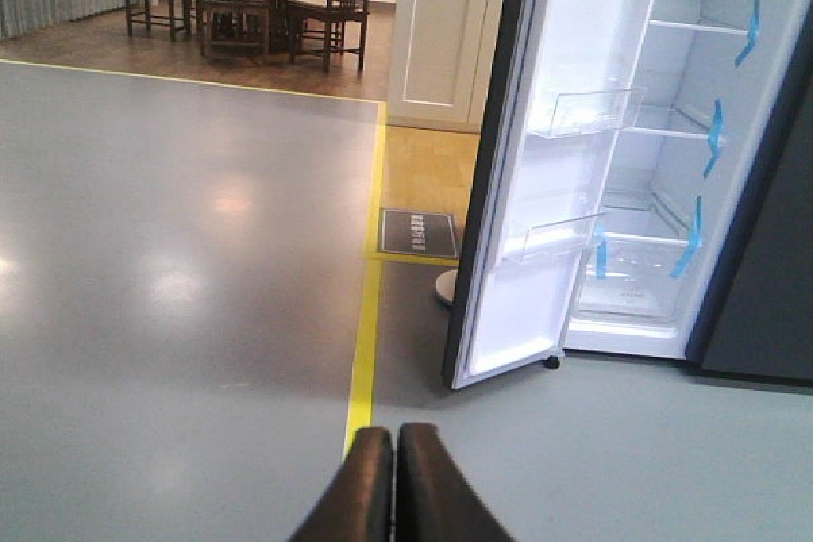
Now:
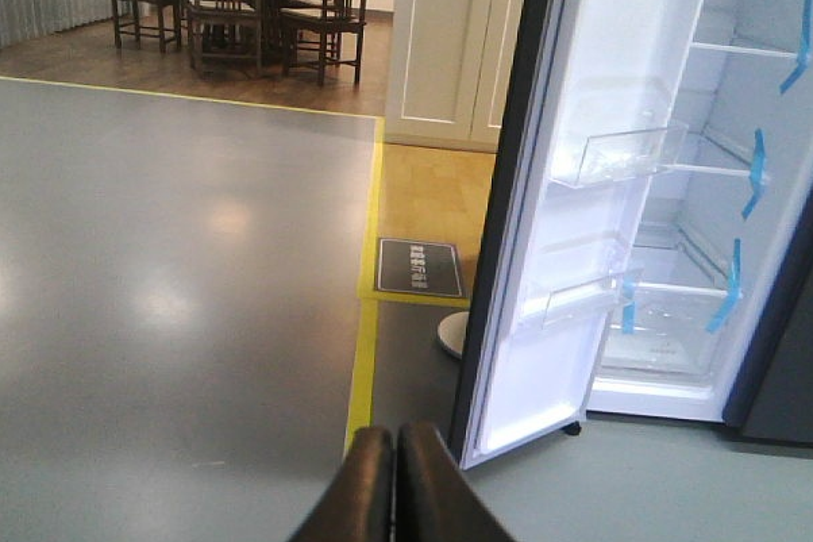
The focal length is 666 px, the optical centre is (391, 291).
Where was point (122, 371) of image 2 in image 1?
[155, 312]
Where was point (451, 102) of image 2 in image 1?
[450, 87]
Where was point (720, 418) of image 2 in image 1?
[683, 355]
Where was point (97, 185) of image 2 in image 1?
[120, 160]
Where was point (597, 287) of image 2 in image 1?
[571, 229]
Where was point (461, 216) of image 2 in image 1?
[458, 190]
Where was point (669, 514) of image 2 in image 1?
[632, 429]
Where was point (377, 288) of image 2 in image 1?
[380, 250]
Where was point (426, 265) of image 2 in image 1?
[425, 231]
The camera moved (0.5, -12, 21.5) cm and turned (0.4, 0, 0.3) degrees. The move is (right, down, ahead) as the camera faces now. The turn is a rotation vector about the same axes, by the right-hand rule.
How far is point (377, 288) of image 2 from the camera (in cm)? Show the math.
In image 1: (380, 250)
Lens distortion: small
With the camera's turn undone = (380, 250) rotated by (-0.4, 0, -0.3) degrees = (380, 255)
Parallax in y = 255 − 288 = -33 px
Pixels from centre = 255 − 291 = -36 px
Depth = (focal length × move down − pixels from centre × move ahead) ÷ parallax = (666 × (-12) − (-36) × 21.5) ÷ (-33) = (-7992 − (-774)) ÷ (-33) = -7218 ÷ (-33) = 218.7 cm
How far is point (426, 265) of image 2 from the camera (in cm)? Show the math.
In image 1: (425, 231)
Lens distortion: small
With the camera's turn undone = (425, 231) rotated by (-0.4, 0, -0.3) degrees = (425, 236)
Parallax in y = 236 − 265 = -29 px
Pixels from centre = 236 − 291 = -55 px
Depth = (focal length × move down − pixels from centre × move ahead) ÷ parallax = (666 × (-12) − (-55) × 21.5) ÷ (-29) = (-7992 − (-1182.5)) ÷ (-29) = -6809.5 ÷ (-29) = 234.8 cm
